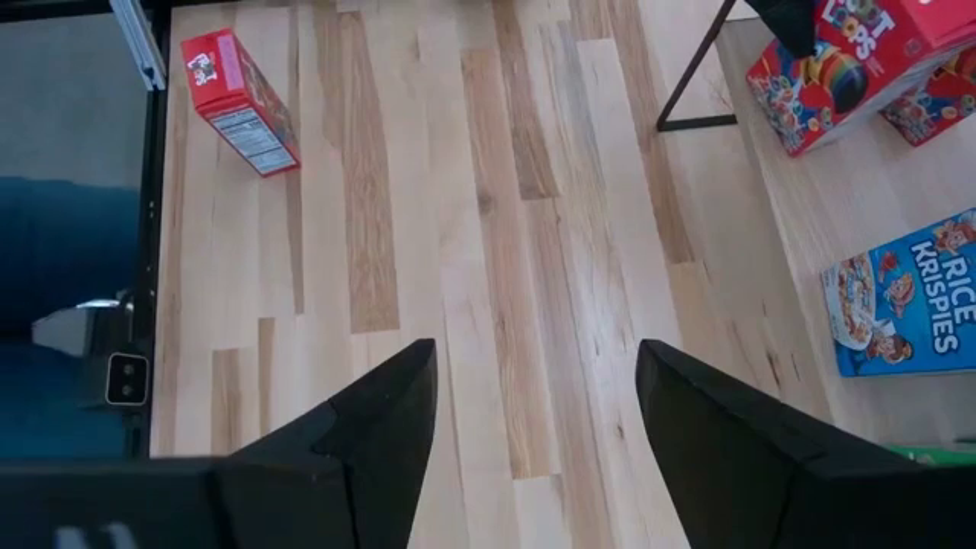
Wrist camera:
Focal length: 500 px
Measured against the claw, the blue cereal box at <900, 290> lies right.
The distance from the fingertips to the red box at <931, 109> is 382 mm.
Along where the gripper points, the separation between its tips and the blue cereal box at <900, 290> is 150 mm.
